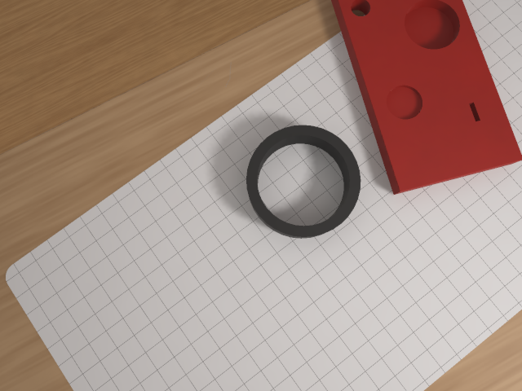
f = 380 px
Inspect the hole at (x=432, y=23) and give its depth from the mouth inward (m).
0.01 m.

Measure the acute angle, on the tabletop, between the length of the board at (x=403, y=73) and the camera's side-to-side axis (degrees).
75 degrees.

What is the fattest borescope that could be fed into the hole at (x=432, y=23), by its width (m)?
0.05 m.

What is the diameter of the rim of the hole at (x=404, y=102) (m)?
0.03 m.

